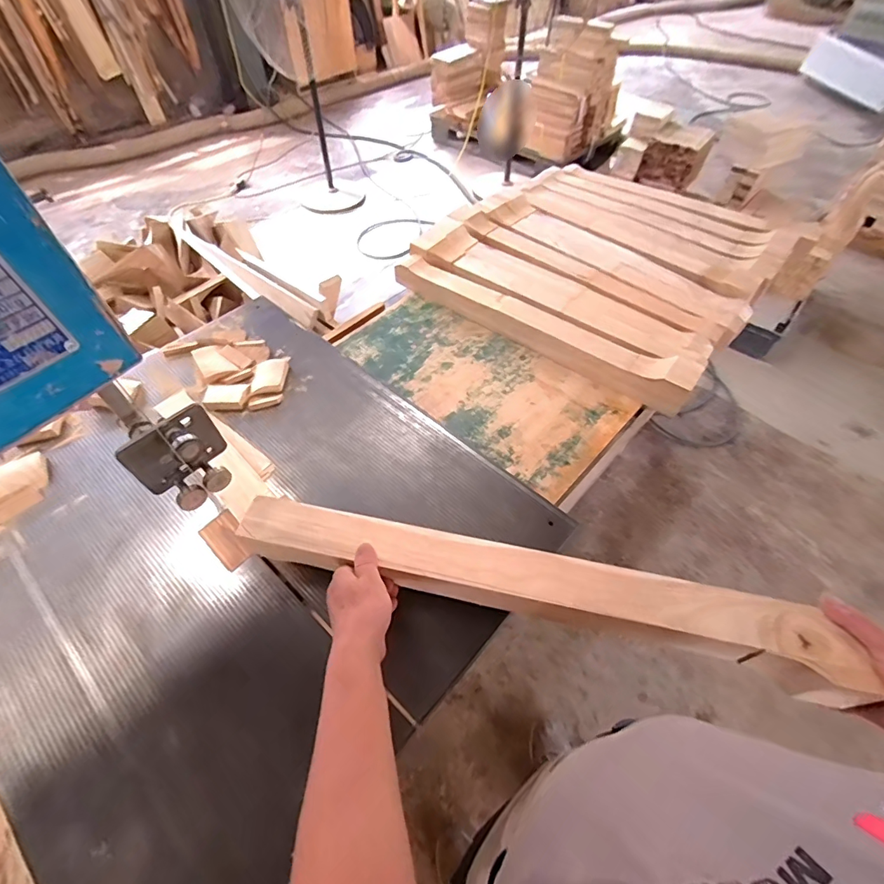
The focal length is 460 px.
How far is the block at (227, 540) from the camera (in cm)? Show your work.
Edges: (211, 520), (244, 562)
Actual span ≈ 7.4 cm
Span in the image = √((244 − 211)² + (562 − 520)²) = 53 px
Depth = focal length × actual span ÷ span in the image = 460 × 7.4 ÷ 53 = 64.2 cm
